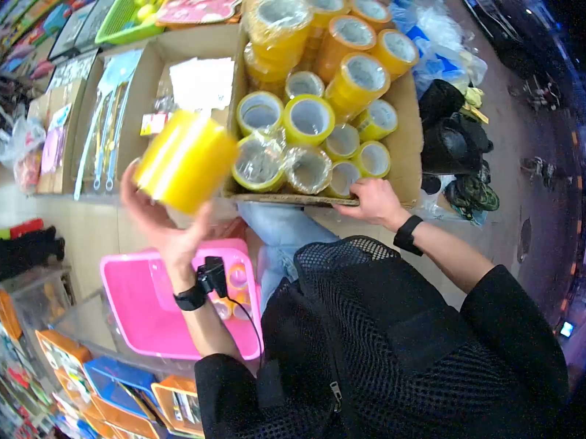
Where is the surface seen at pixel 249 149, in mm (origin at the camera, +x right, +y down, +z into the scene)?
(-69, -114, 352)

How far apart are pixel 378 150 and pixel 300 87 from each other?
255 millimetres

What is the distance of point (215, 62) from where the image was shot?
1.616ft

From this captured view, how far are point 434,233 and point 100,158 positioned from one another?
0.775m

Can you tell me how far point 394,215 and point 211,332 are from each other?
1.203 ft

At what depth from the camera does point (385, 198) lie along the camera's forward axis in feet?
1.256

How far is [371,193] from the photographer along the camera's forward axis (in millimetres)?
386

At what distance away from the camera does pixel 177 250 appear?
23.9 cm

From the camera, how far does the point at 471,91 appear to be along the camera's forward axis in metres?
0.494

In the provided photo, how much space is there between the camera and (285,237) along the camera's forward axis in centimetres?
55.8

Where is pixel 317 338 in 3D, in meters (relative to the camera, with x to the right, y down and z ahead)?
(0.037, 0.166, 0.285)

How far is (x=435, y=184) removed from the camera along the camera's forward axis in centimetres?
57.3

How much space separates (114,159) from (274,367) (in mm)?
595

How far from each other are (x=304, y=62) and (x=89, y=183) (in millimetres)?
736

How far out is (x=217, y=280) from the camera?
0.314 metres

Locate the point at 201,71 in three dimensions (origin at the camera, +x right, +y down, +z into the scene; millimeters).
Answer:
(-244, -416, 494)

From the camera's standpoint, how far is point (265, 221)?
0.600 m
